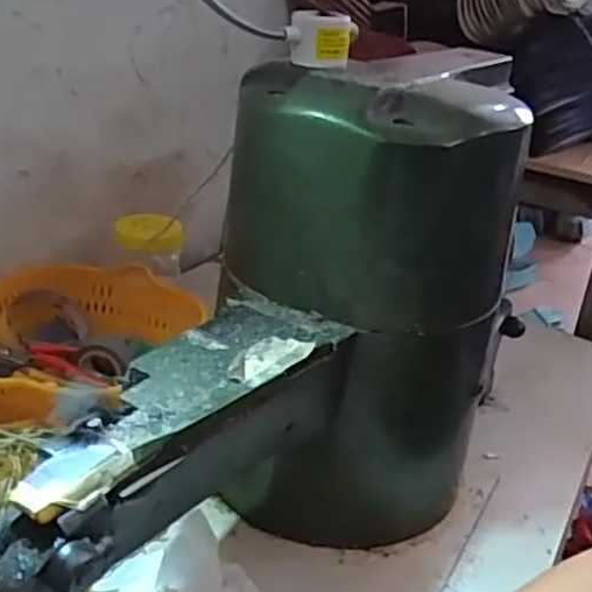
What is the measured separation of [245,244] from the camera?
0.480 meters

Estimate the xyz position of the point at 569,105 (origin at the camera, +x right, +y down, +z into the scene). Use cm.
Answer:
(32.4, -22.6, 82.4)

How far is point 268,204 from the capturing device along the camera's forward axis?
0.460 meters

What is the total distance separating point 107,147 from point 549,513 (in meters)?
0.559

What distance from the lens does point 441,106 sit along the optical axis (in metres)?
0.429

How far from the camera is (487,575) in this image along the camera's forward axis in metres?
0.520

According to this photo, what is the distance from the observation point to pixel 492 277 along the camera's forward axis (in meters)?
0.467

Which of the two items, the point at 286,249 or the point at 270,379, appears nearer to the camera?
the point at 270,379

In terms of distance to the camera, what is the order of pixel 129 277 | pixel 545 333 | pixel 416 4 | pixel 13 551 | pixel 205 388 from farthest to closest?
pixel 416 4, pixel 545 333, pixel 129 277, pixel 205 388, pixel 13 551

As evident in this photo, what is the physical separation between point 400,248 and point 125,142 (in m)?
0.436

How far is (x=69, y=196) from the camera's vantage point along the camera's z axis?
0.725 meters

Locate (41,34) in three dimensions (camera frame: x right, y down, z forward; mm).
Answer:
(-227, -234, 637)

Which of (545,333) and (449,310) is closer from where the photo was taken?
(449,310)

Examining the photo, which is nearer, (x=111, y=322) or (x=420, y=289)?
(x=420, y=289)

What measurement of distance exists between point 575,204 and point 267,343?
531 mm

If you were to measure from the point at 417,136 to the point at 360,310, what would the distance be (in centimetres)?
11.5

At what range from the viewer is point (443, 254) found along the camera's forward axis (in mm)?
443

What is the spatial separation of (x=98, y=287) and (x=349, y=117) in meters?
0.389

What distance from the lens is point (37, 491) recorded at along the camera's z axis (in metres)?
0.303

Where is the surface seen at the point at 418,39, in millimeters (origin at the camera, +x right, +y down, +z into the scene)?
(181, -378, 1029)

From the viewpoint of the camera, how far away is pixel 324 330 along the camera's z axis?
0.446 m

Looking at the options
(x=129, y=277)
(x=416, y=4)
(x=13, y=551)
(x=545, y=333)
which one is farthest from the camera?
(x=416, y=4)

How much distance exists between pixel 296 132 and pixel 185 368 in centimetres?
15.6
